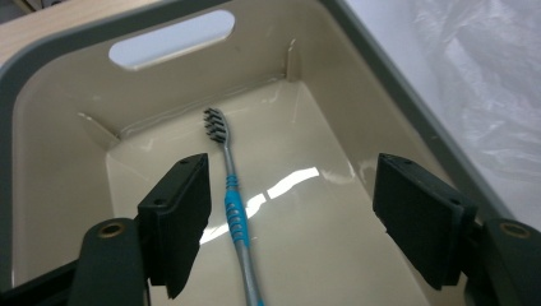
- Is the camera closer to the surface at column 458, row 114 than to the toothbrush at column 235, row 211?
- no
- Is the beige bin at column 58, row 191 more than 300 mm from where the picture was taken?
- no
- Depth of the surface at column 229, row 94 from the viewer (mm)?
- 233 mm, roughly.
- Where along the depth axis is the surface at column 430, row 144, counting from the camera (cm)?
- The surface at column 430, row 144 sits about 12.2 cm away.
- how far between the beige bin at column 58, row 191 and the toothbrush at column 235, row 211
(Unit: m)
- That's roughly 0.104 m.
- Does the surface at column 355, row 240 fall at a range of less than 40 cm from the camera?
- yes
